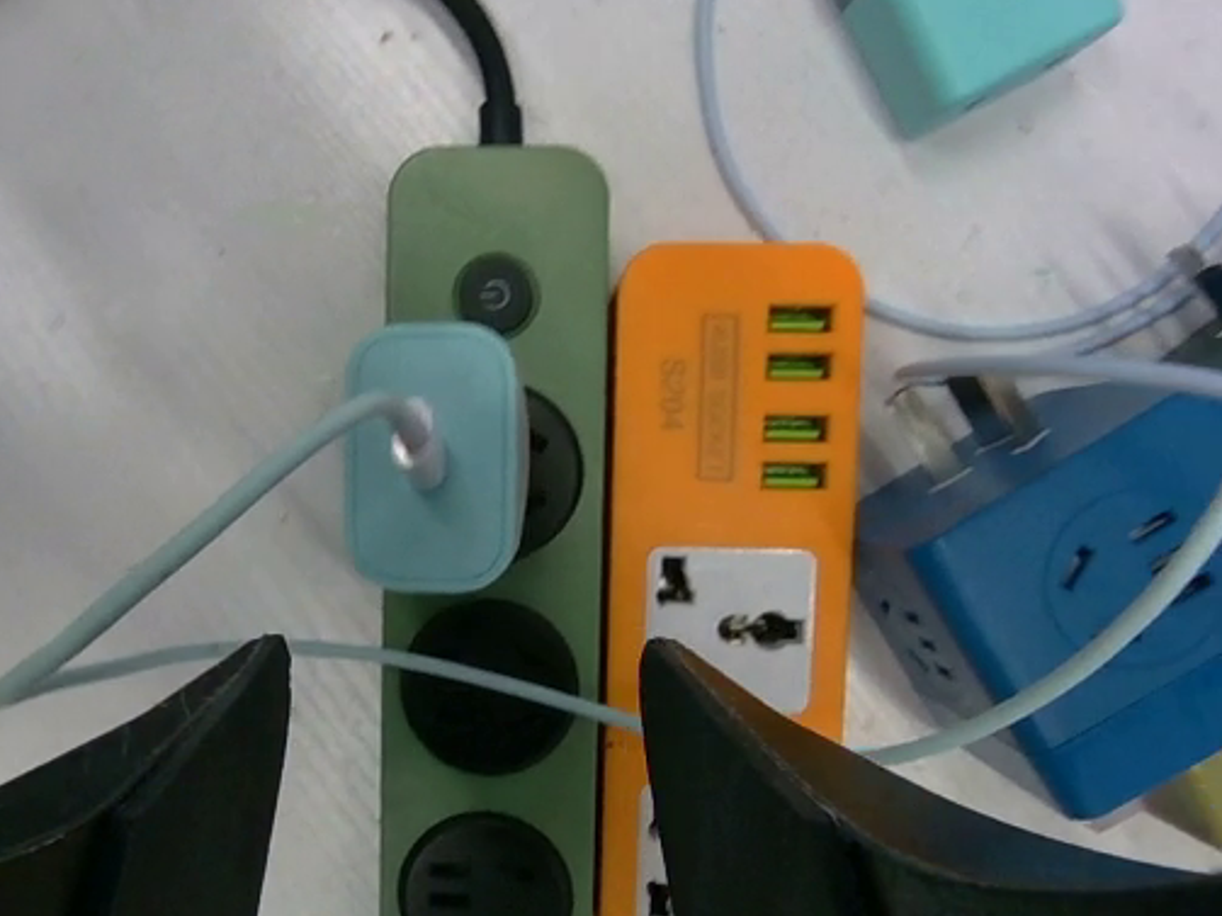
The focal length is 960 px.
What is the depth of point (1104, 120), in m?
0.21
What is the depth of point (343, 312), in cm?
22.4
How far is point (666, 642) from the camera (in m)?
0.14
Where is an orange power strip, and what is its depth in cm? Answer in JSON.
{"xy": [734, 336], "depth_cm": 18.9}
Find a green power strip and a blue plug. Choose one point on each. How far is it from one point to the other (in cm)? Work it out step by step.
Green power strip: at (496, 229), depth ~ 19.2 cm
Blue plug: at (443, 538), depth ~ 15.0 cm
Difference across the image ~ 6.3 cm
Depth difference = 19.2 - 15.0 = 4.2 cm
Distance = sqrt(difference across the image**2 + depth difference**2) = sqrt(6.3**2 + 4.2**2) = 7.6 cm
